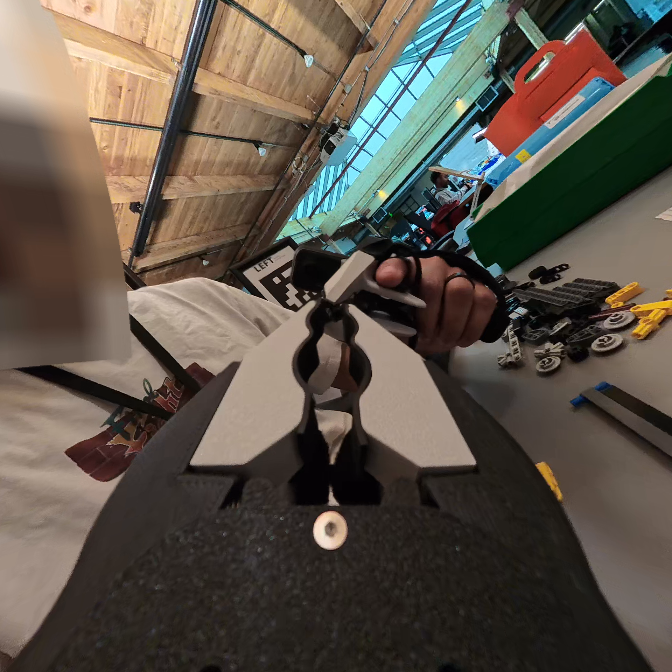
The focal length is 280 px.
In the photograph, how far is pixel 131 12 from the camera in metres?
2.079

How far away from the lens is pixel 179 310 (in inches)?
15.52

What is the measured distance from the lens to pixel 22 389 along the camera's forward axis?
0.855ft

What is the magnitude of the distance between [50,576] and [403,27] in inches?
237.14

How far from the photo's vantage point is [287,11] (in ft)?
9.755

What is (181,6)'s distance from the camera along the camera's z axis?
2272mm

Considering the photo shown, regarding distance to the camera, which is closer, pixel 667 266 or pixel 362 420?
pixel 362 420

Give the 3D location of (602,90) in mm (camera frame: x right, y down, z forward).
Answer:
(798, -735, 845)

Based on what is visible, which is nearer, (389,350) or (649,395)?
(389,350)

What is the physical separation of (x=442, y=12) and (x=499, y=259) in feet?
23.036

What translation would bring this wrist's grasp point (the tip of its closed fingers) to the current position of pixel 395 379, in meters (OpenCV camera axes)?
(0.019, 0.029, -0.065)

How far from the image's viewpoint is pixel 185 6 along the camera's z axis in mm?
2290

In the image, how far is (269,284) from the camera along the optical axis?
830mm

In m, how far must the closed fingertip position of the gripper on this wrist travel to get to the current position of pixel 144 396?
0.268

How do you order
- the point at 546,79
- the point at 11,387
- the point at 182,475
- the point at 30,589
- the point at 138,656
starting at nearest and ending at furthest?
the point at 138,656 → the point at 182,475 → the point at 30,589 → the point at 11,387 → the point at 546,79

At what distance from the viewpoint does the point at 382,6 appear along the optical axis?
11.561 feet

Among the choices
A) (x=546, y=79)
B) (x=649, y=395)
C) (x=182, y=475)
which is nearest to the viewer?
(x=182, y=475)

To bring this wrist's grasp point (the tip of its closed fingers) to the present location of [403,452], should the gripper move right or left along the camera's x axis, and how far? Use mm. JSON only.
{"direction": "right", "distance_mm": 17}

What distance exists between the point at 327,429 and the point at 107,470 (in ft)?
0.739

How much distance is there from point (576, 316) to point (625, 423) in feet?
0.439

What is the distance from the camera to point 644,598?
108 mm

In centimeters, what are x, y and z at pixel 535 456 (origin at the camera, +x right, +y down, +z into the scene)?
(13.1, 8.0, 18.6)

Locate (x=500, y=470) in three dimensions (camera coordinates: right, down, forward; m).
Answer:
(0.037, 0.030, 0.063)

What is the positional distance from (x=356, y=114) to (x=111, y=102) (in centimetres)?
363.8

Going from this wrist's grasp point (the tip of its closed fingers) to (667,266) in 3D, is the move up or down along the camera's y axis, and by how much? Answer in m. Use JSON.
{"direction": "up", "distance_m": 0.042}

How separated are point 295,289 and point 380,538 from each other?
2.716 feet

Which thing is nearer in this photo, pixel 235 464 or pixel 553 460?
pixel 235 464
